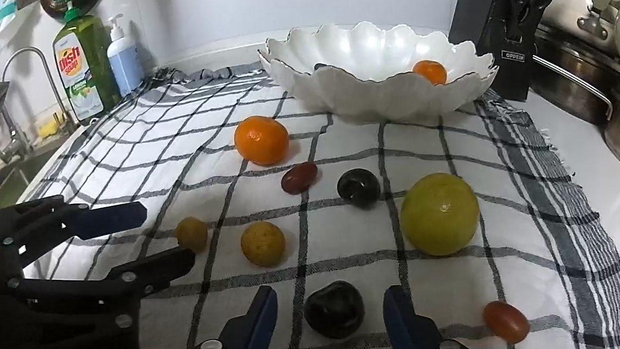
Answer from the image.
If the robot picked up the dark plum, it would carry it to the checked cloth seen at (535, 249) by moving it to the right in the frame.
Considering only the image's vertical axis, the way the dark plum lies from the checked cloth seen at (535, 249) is down.
